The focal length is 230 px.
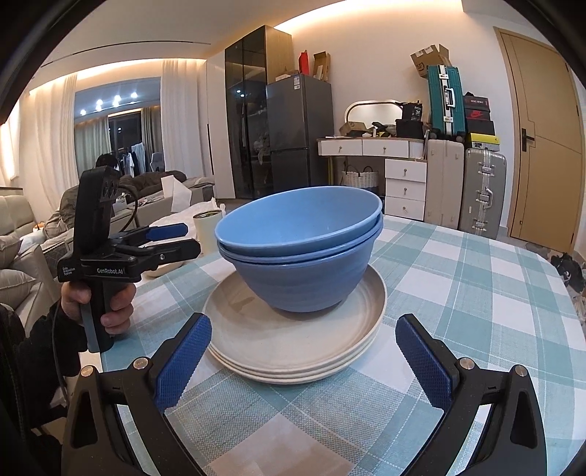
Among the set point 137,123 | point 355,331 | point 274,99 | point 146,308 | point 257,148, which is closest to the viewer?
point 355,331

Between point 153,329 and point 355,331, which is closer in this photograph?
point 355,331

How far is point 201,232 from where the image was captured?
0.604m

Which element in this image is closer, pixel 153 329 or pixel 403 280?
pixel 153 329

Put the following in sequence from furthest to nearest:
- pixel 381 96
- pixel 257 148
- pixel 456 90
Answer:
pixel 257 148, pixel 381 96, pixel 456 90

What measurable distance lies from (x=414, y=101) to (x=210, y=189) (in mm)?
2198

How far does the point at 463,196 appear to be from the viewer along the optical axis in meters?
1.489

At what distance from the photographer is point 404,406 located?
0.498 ft

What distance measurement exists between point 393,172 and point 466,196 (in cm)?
69.8

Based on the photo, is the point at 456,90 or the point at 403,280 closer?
the point at 403,280

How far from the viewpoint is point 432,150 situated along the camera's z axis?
1509mm

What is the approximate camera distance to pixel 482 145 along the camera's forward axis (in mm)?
1275

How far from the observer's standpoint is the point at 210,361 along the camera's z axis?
220 mm

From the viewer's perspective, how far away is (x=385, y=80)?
181.7cm

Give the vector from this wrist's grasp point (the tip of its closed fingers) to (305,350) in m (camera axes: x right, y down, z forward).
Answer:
(0.001, 0.059, 0.078)

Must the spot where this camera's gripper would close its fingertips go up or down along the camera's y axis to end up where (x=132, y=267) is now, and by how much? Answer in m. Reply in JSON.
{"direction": "up", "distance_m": 0.023}

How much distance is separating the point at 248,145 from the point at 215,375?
3.299 meters

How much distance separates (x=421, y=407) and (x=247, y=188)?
346.2cm

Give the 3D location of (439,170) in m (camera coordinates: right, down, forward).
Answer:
(1.138, -0.695, 1.534)

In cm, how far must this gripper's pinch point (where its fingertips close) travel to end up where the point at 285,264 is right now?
5.5

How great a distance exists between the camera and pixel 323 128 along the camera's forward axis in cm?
230.0

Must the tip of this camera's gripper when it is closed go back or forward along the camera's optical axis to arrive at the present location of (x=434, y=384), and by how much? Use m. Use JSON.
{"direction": "back", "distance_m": 0.066}

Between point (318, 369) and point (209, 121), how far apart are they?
4.051 meters

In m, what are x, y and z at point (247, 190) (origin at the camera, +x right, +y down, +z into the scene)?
(-0.863, -0.964, 3.295)

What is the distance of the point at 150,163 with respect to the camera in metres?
3.574

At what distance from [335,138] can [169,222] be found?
1.798 metres

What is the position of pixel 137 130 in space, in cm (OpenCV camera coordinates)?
(-381.4, -281.2, 351.6)
